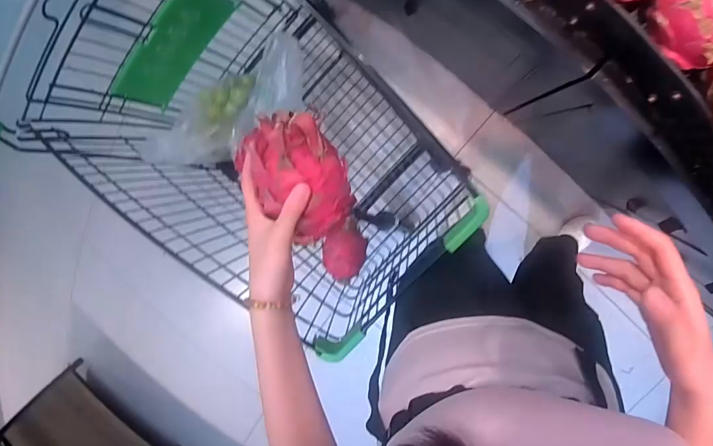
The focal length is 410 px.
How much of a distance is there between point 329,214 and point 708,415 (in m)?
0.373

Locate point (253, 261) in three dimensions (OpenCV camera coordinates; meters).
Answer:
(-0.101, 0.034, 0.389)

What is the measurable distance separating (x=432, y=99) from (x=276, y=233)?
870 millimetres

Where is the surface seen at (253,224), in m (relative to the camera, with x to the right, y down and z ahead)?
(-0.102, -0.002, 0.397)

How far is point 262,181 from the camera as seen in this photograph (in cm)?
39.0

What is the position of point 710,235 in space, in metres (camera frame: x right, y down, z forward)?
(0.527, -0.006, 0.453)

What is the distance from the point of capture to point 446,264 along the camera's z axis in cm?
70.1

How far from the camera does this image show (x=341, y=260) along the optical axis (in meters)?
0.786

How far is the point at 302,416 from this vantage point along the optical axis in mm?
359

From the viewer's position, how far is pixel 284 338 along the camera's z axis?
38.2 cm

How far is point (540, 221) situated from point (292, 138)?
1.006 metres

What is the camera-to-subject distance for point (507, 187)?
3.771 feet

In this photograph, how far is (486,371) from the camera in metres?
0.356

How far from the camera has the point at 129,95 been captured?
0.696 meters

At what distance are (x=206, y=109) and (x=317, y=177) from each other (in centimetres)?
55.9

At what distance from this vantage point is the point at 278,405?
0.364m
